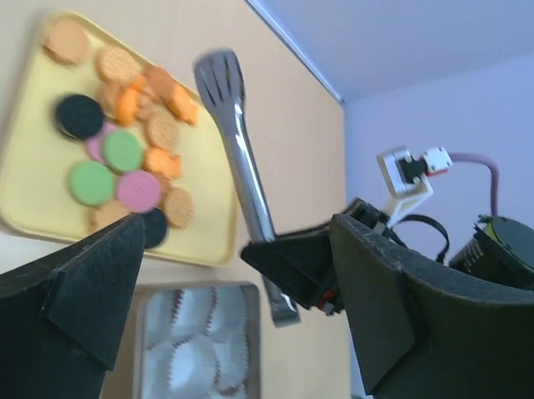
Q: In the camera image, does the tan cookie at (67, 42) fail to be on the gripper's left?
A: No
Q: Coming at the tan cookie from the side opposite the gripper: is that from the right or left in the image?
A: Left
